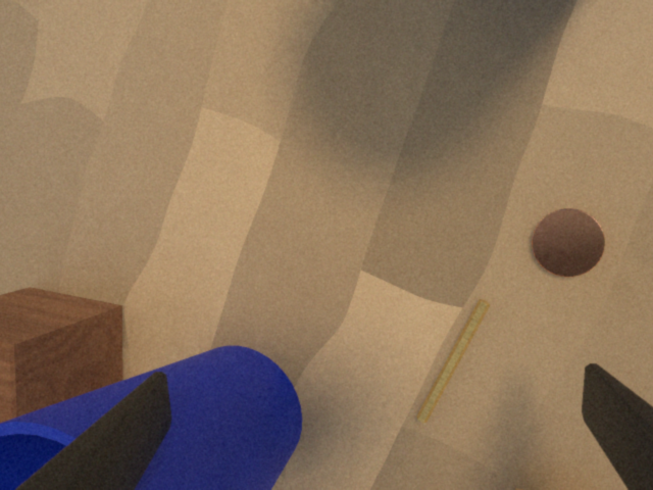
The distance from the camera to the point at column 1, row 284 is 26.5 cm.
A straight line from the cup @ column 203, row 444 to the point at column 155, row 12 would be 15.0 cm long.
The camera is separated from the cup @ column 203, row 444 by 15.9 cm.
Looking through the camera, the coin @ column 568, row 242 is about 17.1 cm away.
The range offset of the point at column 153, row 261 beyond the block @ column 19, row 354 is 3.5 cm.
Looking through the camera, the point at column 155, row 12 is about 21.4 cm away.
